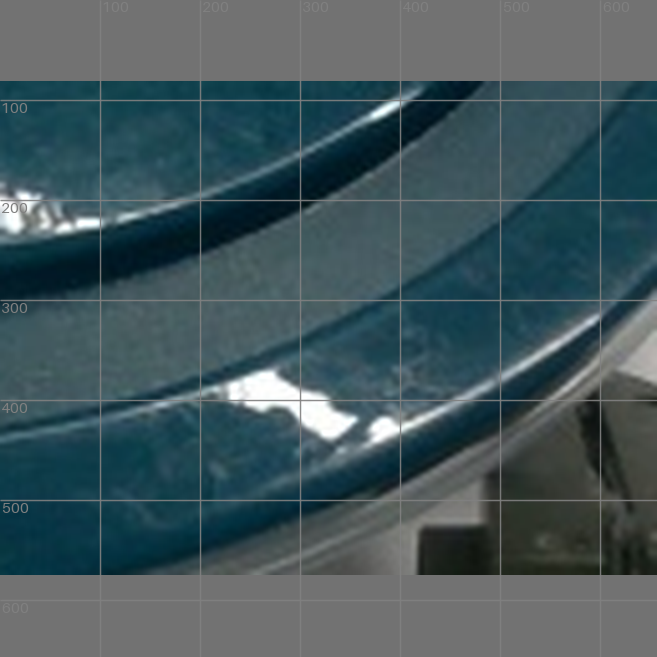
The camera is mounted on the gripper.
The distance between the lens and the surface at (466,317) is 7.6 cm.
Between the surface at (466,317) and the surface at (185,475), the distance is 2.1 cm.
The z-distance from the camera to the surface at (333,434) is 7.2 cm.
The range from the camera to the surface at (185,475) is 7.2 cm.
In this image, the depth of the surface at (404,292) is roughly 7.7 cm.
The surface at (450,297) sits 7.7 cm from the camera.
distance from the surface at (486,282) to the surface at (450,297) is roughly 0.3 cm
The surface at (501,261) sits 7.8 cm from the camera.
